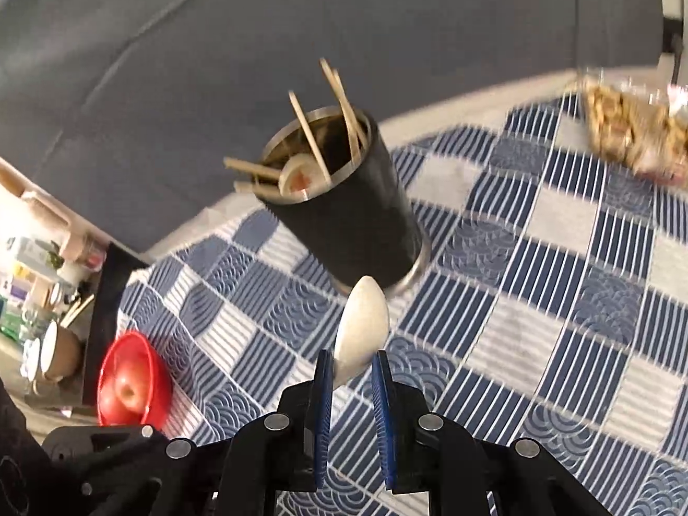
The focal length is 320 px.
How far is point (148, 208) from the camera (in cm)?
51.0
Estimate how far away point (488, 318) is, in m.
0.28
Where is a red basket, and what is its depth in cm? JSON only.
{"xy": [131, 347], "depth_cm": 40.0}
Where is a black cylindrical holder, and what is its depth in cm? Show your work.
Pixel: (357, 224)
Edges: (305, 245), (394, 169)
Span in pixels = √((394 - 305)² + (245 - 169)²) = 117 px
True span ≈ 9.3 cm
Depth = focal length × true span / span in pixels = 320 × 9.3 / 117 = 25.4 cm
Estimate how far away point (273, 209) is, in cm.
22.9
